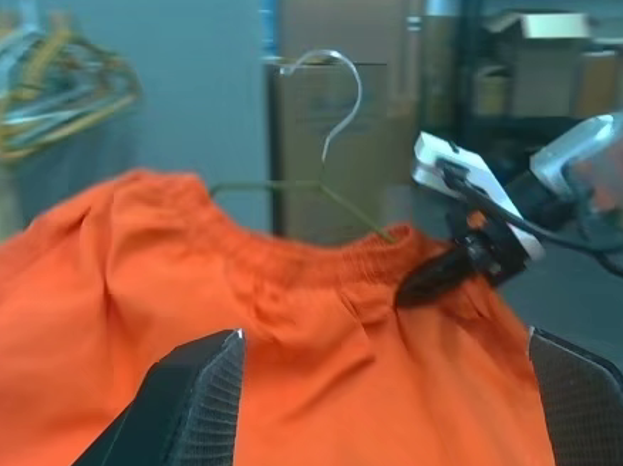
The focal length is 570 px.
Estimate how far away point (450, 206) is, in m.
0.372
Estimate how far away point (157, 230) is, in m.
0.356
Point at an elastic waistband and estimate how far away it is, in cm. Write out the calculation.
Position in the image: (307, 269)
Edge pixels: (178, 215), (411, 269)
Apparent size = sqrt((411 - 178)**2 + (269 - 215)**2) = 239 px
True size ~ 16.7 cm
Depth = focal length * true size / apparent size = 570 * 16.7 / 239 = 39.8 cm
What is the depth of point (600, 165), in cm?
36.2
